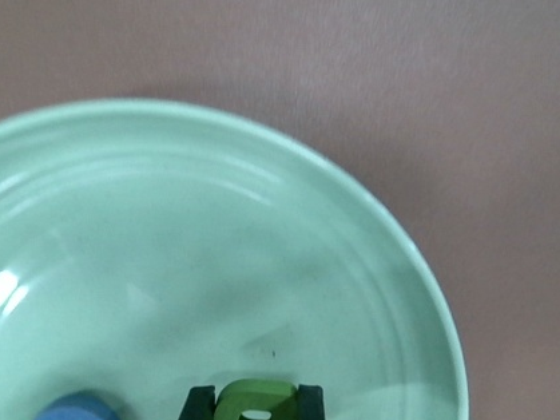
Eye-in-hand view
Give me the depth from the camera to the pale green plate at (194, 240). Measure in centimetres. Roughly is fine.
17cm
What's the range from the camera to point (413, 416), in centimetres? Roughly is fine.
17cm
